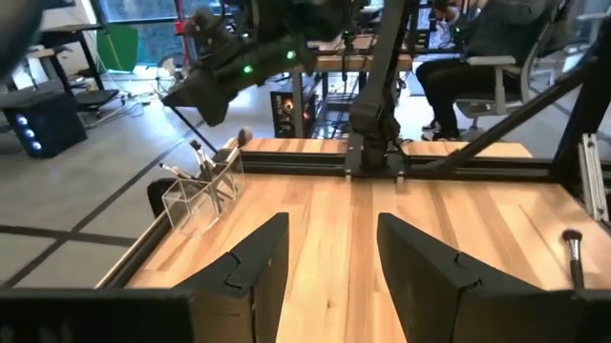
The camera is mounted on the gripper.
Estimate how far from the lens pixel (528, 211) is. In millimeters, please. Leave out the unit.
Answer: 540
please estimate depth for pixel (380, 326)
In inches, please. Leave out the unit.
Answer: 14.8
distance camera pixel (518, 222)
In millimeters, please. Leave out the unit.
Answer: 518
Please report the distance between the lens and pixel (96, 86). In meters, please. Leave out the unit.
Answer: 3.899
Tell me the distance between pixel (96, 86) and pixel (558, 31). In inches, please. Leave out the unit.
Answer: 183.9
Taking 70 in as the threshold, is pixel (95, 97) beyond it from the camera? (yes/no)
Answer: yes
